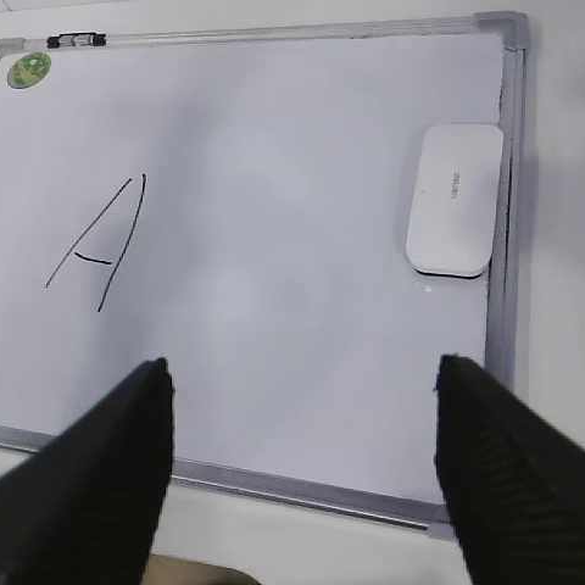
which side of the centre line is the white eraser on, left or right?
right

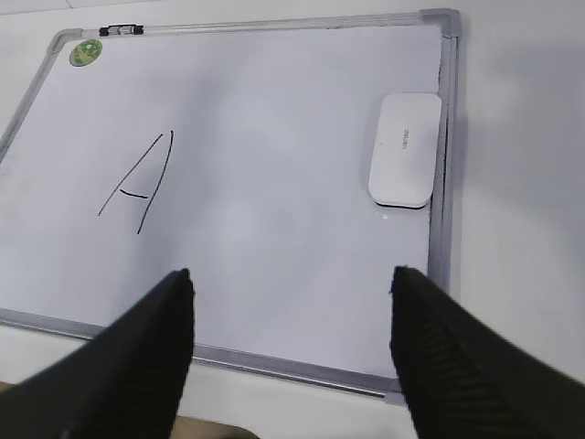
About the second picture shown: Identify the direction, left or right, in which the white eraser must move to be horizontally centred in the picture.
left

